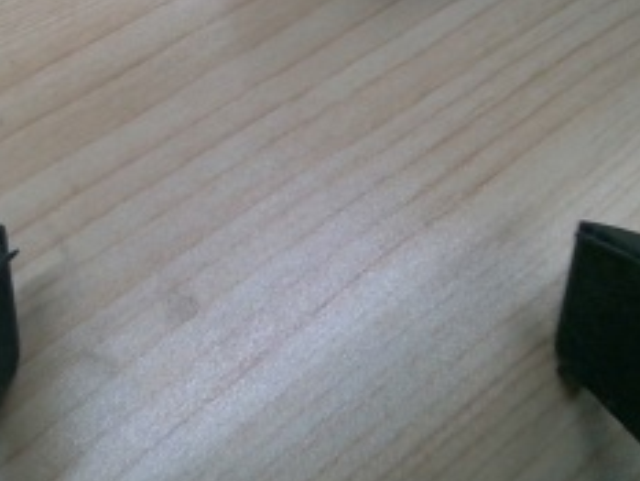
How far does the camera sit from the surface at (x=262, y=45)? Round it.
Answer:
13 cm
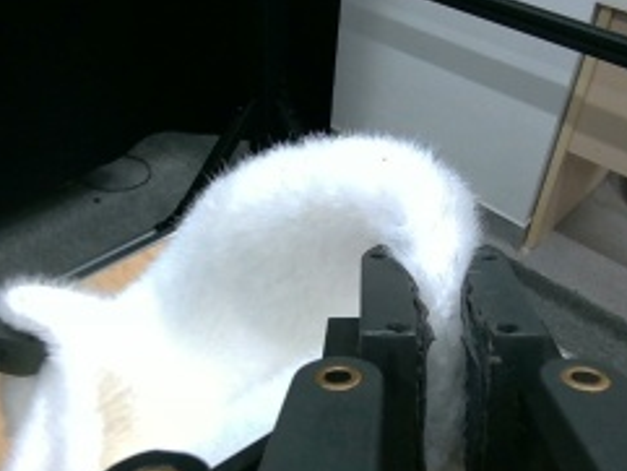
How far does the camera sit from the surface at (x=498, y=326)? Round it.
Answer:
8 cm
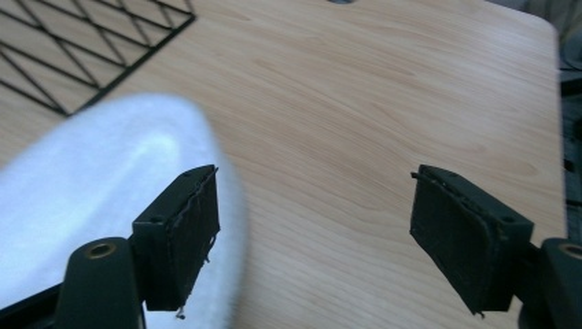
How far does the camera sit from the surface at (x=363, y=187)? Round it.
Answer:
22 cm
